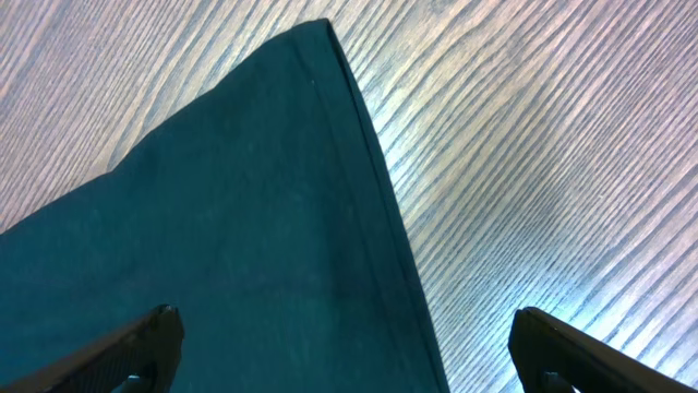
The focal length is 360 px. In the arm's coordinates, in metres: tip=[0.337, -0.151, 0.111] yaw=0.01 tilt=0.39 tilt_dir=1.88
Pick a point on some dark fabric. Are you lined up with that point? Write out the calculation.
Dark fabric: at (236, 227)
Spot straight below the gripper: (370, 242)
Offset right in the image ≈ -0.084 m
Offset up in the image ≈ 0.007 m
Image right, in the arm's axes = (cos(yaw), sin(yaw)) = (cos(0.01), sin(0.01)) = (1.000, 0.010)
Image up, in the arm's axes = (-sin(yaw), cos(yaw)) = (-0.010, 1.000)
Move = offset right × image right + offset up × image up = -0.084 × (1.000, 0.010) + 0.007 × (-0.010, 1.000) = (-0.084, 0.006) m
New position = tip + move = (0.337, -0.151) + (-0.084, 0.006) = (0.253, -0.145) m
Length of the move = √((-0.084)² + 0.006²) = 0.084 m
Lined up (within 0.02 m)? 0.084 ≥ 0.02, so no
